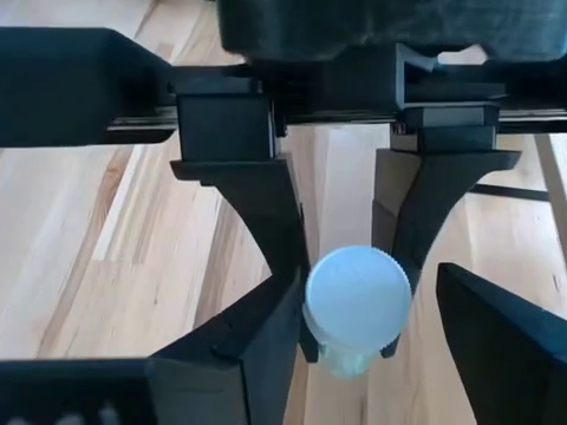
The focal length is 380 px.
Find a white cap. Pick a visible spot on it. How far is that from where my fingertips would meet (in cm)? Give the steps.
Where the fingertips would meet: at (376, 278), depth ≈ 10.9 cm
White cap: at (357, 305), depth ≈ 9.1 cm
Forward = object depth - fingertip depth = 9.1 - 10.9 = -1.8 cm
Right of the fingertips ≈ -0.6 cm
Down from the fingertips ≈ 0.3 cm
Distance = √(forward² + right² + down²) = √((-1.8)² + (-0.6)² + 0.3²) = 1.9 cm
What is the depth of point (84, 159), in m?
0.331
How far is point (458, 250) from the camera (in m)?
0.339
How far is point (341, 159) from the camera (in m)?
0.369
